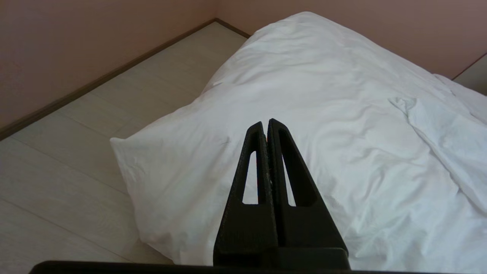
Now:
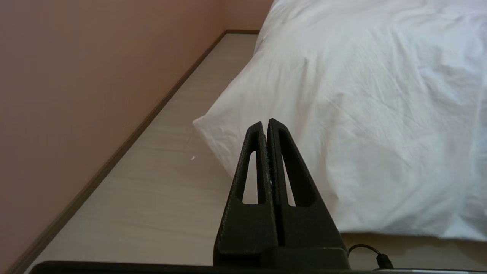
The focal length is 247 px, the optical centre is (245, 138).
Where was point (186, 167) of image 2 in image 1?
[104, 158]
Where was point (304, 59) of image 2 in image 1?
[227, 138]
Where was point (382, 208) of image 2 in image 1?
out of view
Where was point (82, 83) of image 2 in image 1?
[9, 33]
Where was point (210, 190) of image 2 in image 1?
[118, 193]
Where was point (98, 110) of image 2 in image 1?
[24, 66]
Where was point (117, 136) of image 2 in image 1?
[41, 97]
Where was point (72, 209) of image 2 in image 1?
out of view
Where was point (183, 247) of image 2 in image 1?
[62, 247]
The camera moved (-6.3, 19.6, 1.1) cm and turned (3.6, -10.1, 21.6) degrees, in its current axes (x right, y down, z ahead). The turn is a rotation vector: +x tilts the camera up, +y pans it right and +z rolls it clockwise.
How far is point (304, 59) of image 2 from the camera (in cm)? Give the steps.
In image 1: (227, 138)
Lens distortion: small
Corrected for the turn = (227, 138) rotated by (-3.6, 10.1, -21.6) degrees = (274, 152)
Parallax in y = 152 − 59 = 93 px
Pixels from centre = 152 − 138 = 14 px
Depth = (focal length × move down − pixels from centre × move ahead) / parallax = (247 × 19.6 − 14 × 1.1) / 93 = (4841.2 − 15.4) / 93 = 4825.8 / 93 = 51.9 cm
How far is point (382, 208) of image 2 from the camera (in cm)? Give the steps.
In image 1: out of view, so can't triangulate
Depth ≈ 48.9 cm
